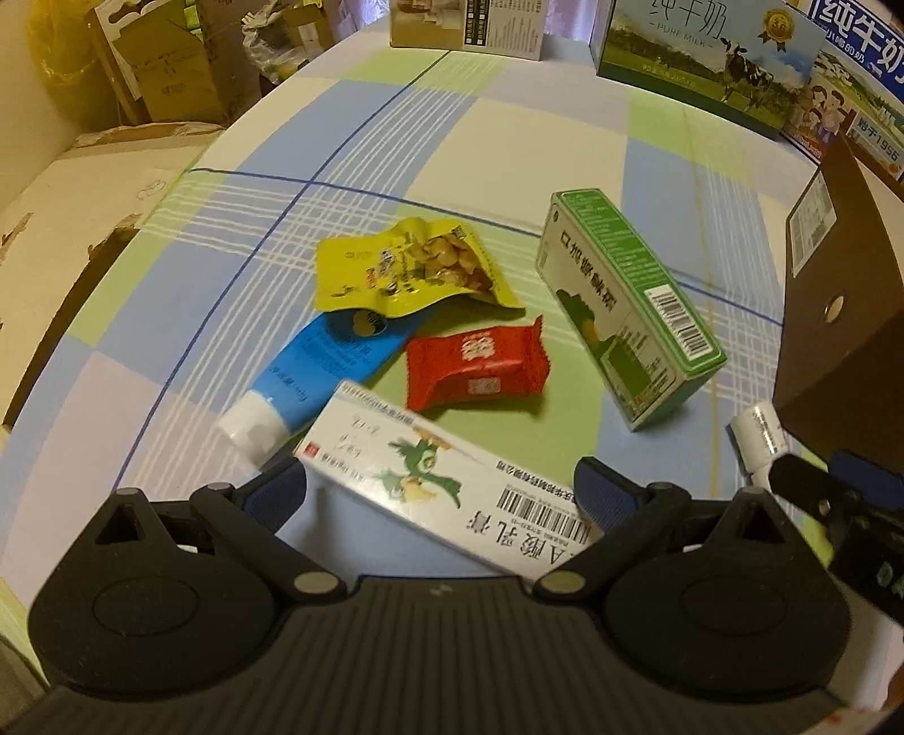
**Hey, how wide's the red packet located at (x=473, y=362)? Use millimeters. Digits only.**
32

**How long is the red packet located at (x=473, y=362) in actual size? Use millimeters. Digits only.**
64

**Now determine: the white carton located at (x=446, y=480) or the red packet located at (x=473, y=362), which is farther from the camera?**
red packet

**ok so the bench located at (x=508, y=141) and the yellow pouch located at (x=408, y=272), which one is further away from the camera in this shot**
bench

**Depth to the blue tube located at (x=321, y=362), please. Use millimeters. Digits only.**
187

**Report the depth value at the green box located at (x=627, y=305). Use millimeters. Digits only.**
169

